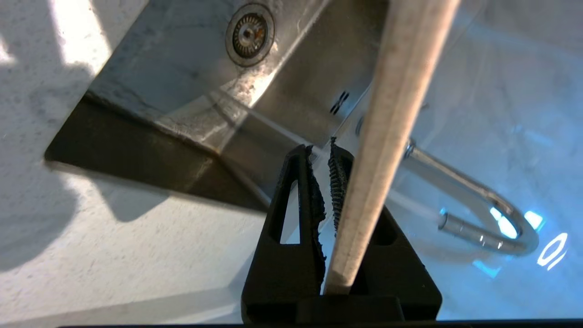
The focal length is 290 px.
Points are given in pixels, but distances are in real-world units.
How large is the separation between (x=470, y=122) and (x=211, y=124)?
20.24 inches

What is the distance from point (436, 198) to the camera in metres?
0.56

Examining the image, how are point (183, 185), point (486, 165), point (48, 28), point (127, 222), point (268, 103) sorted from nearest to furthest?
point (48, 28) → point (127, 222) → point (183, 185) → point (486, 165) → point (268, 103)

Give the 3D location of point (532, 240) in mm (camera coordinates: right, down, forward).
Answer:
(305, 96, 366)

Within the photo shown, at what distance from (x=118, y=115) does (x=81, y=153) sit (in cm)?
20.0

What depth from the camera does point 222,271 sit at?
507 mm

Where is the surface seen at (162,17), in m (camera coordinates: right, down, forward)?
(-0.187, -0.213, 0.422)

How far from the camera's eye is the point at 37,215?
0.23 metres

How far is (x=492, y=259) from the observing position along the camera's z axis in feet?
1.63

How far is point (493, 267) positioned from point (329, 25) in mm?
560

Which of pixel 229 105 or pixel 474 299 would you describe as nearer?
pixel 474 299

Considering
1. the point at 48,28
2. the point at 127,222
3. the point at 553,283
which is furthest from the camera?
the point at 553,283

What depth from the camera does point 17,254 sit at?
0.756ft

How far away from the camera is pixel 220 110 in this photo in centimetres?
60.0

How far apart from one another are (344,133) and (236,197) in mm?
236

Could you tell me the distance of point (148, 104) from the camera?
0.48 m

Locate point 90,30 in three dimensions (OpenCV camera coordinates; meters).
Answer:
(-0.130, -0.086, 0.188)

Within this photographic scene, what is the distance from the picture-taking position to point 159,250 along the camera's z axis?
1.185ft

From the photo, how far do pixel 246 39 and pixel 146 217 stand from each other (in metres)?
0.38

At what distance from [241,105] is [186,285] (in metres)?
0.37

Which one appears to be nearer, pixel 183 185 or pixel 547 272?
pixel 183 185

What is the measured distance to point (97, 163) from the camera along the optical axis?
27.5 centimetres
